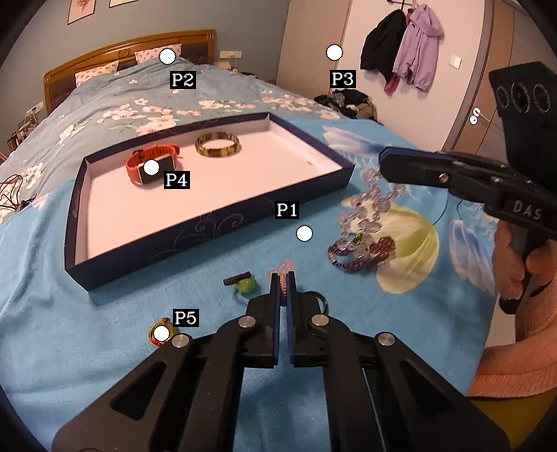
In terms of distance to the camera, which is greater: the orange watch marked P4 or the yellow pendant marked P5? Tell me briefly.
The farther one is the orange watch.
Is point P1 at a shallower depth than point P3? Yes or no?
Yes
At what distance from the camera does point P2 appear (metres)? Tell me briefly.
Depth: 1.187 m.
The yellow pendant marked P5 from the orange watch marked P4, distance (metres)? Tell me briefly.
I'd say 0.168 m.
